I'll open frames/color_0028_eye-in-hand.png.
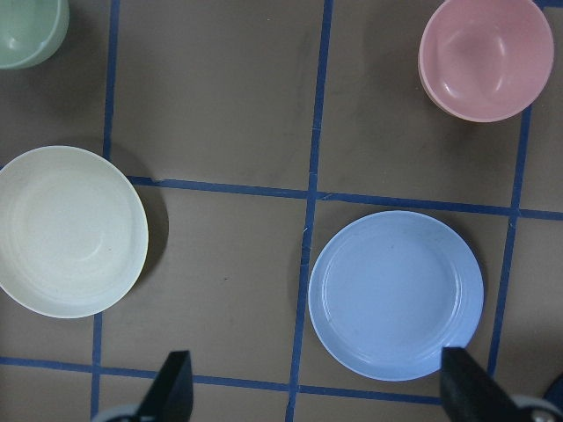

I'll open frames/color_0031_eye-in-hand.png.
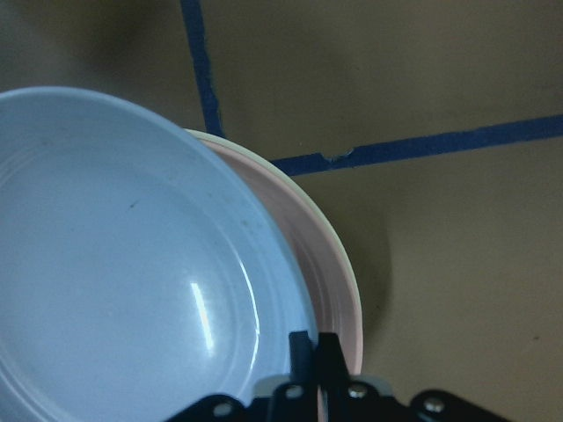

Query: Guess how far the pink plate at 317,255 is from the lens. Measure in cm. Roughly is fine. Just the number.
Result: 20
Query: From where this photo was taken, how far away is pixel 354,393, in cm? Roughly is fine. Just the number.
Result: 11
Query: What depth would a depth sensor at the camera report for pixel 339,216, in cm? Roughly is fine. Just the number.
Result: 22
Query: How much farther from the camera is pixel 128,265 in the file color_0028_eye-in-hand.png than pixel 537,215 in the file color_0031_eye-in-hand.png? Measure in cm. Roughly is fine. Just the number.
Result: 28
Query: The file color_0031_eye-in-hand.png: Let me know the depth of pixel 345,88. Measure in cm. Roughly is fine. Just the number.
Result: 20
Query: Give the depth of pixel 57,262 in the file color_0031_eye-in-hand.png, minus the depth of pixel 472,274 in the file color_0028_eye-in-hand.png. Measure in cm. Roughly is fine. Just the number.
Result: -26
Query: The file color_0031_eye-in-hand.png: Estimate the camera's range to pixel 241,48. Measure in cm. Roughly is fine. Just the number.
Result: 21
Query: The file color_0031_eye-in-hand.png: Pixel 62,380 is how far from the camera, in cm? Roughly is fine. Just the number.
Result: 22
